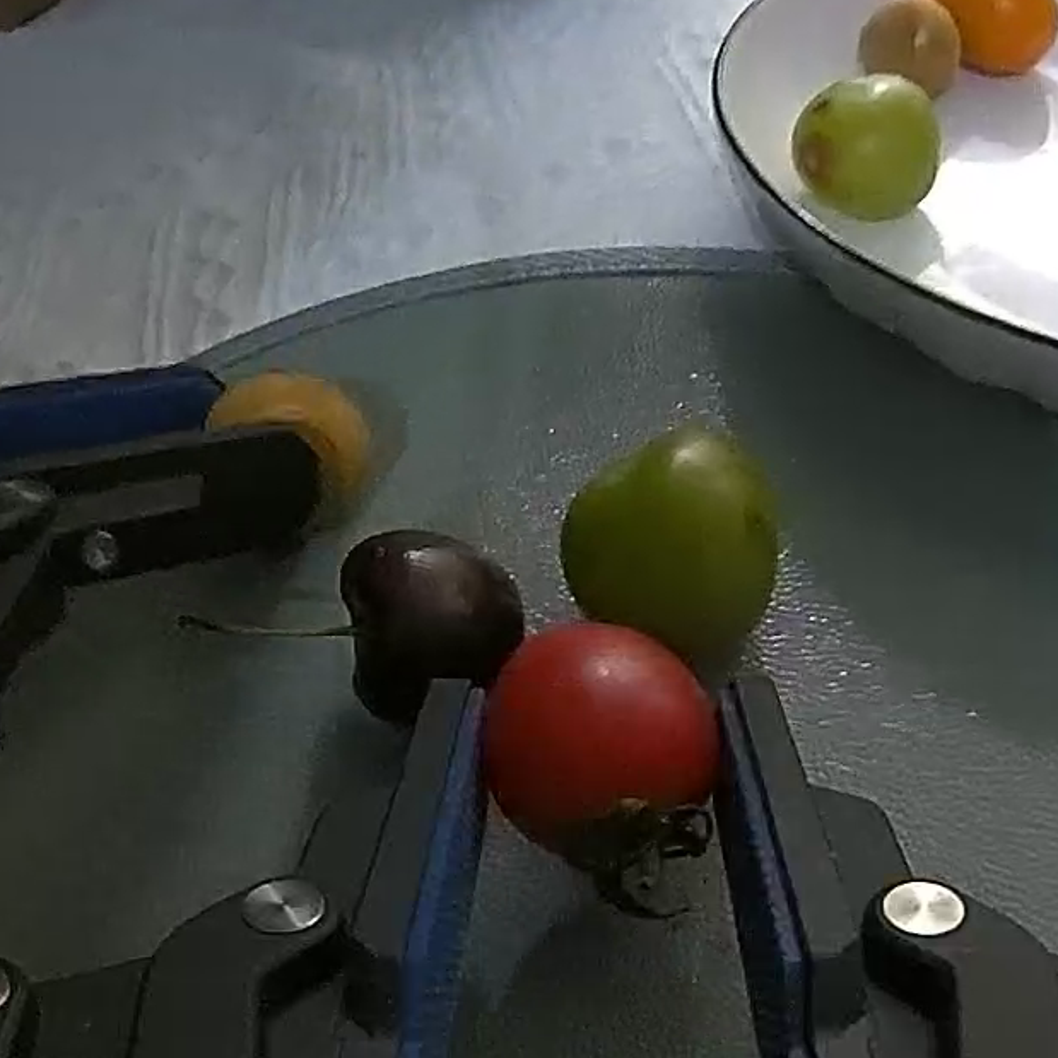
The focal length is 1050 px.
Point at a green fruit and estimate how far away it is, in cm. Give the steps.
Location: (672, 537)
Edges: (580, 494), (775, 575)
Span in pixels = √((775 - 580)² + (575 - 494)²) = 211 px
True span ≈ 2.8 cm
Depth = focal length × true span / span in pixels = 1050 × 2.8 / 211 = 13.9 cm
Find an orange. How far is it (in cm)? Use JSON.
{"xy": [1004, 4], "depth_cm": 21.9}
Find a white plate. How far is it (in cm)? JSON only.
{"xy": [1022, 274], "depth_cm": 18.6}
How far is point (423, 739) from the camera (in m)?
0.104
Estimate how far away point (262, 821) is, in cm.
14.0
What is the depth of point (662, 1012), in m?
0.116
